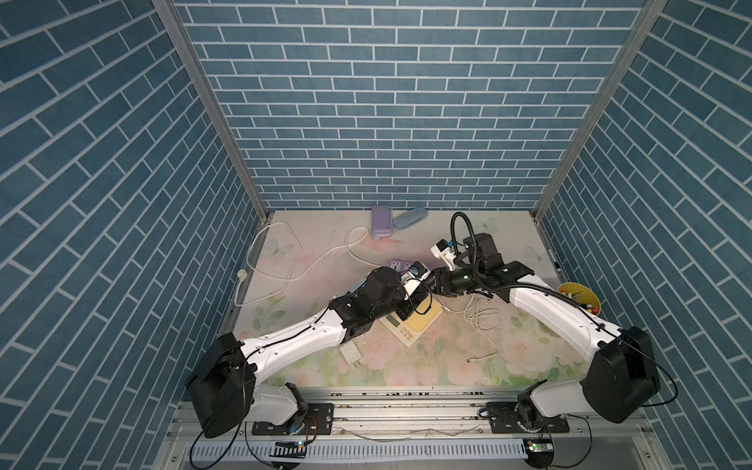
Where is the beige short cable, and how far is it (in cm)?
(493, 354), 85.6 cm
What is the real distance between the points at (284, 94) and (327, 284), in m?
0.624
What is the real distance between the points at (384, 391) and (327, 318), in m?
0.406
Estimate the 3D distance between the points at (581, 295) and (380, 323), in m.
0.605
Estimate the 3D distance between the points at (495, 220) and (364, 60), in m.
0.777
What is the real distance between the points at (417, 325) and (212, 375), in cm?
58.1
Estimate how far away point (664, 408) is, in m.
0.704
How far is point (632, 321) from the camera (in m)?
0.794
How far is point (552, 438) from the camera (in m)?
0.731
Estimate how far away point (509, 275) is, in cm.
59.4
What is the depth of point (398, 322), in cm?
90.8
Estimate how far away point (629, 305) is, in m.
0.799
